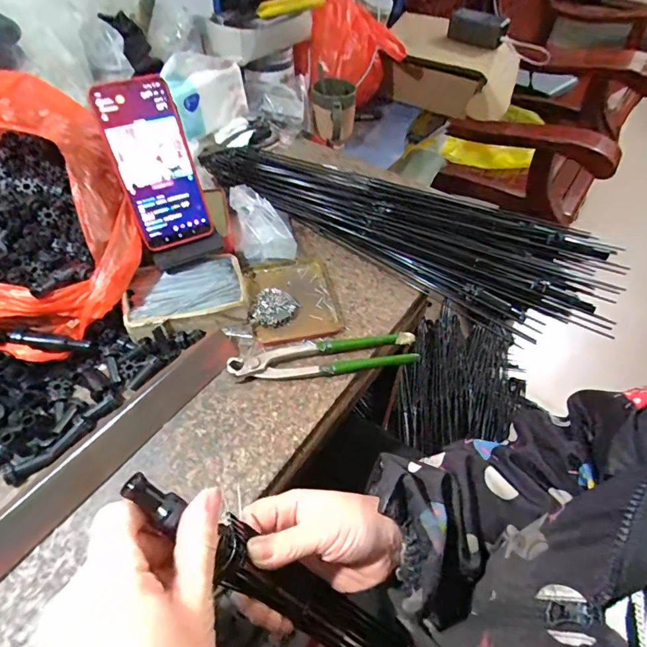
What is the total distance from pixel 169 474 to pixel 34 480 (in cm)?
11.6

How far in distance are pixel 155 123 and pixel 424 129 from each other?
0.78m

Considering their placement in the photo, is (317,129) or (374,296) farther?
(317,129)

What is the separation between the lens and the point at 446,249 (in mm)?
546

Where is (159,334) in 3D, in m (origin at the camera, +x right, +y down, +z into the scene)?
(-0.170, 0.011, 0.443)

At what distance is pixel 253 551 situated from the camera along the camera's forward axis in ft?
0.81

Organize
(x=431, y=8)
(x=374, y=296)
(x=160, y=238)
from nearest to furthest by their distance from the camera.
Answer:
1. (x=160, y=238)
2. (x=374, y=296)
3. (x=431, y=8)

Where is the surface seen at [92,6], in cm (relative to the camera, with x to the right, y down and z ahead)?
(-36.6, -50.1, 67.5)

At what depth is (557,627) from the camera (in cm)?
20.7

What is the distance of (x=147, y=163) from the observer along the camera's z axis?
444 millimetres

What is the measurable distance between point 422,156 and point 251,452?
89.5 centimetres

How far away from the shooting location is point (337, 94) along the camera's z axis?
0.78 meters

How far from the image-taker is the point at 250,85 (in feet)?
2.56

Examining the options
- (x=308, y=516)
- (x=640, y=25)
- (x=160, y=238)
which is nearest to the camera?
(x=308, y=516)

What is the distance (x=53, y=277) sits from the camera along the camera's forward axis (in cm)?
40.0

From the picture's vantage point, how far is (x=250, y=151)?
674 mm

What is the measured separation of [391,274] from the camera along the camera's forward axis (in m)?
0.55

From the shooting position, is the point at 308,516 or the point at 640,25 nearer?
the point at 308,516

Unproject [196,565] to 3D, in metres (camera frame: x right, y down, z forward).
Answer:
(-0.061, 0.116, 0.206)

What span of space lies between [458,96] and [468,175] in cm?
55.2

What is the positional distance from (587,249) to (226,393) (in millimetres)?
478

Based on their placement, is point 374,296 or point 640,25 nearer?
point 374,296

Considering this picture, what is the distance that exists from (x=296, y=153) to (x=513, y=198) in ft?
3.07
